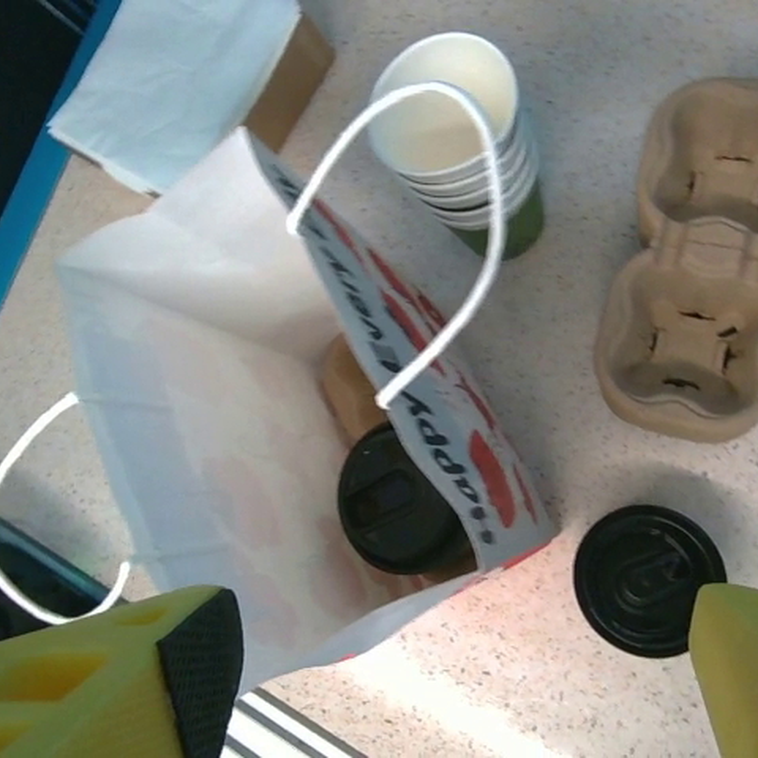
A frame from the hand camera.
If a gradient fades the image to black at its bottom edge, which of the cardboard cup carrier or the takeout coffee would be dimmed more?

The takeout coffee

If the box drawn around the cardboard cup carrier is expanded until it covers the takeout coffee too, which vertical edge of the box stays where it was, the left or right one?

Right

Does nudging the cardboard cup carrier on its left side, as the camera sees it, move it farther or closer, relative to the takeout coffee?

Farther

